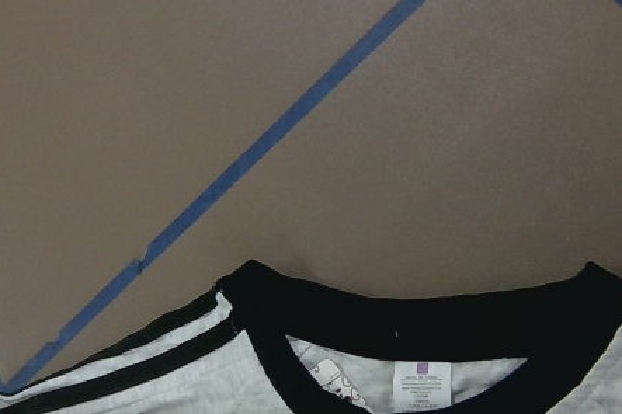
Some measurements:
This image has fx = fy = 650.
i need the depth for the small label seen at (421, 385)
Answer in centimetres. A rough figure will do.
29 centimetres from the camera.
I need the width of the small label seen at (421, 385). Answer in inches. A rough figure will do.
1 inch or so.
